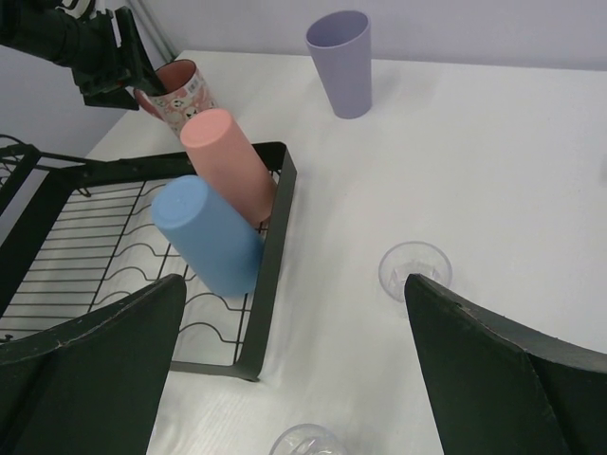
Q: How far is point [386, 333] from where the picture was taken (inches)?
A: about 15.0 in
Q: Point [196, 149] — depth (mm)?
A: about 382 mm
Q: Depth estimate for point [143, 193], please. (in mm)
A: about 567 mm
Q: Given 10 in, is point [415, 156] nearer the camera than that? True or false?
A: false
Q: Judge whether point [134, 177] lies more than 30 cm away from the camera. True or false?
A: true
